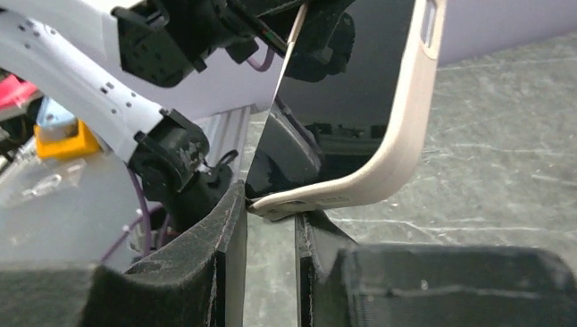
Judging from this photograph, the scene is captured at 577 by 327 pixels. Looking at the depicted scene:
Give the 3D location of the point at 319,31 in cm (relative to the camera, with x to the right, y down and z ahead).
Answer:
(1.2, -5.3, 15.3)

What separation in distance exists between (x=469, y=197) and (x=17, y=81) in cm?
135.4

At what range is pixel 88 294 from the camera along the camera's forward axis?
3.2 cm

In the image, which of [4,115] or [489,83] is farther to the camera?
[4,115]

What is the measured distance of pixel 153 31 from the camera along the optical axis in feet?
0.979

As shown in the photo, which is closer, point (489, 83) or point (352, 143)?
point (352, 143)

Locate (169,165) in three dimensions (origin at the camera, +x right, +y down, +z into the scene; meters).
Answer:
(-0.132, 0.002, 0.430)

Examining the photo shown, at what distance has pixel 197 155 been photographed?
0.464 m

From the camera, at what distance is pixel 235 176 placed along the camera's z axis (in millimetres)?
595

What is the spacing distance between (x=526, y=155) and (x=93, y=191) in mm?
665

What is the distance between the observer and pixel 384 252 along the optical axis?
3.5 centimetres

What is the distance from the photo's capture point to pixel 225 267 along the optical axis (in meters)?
0.075

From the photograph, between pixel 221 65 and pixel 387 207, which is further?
pixel 221 65

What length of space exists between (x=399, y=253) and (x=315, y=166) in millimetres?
73

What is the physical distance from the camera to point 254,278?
43.3 cm

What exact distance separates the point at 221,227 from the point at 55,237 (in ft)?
2.023

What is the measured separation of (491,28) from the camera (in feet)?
2.148
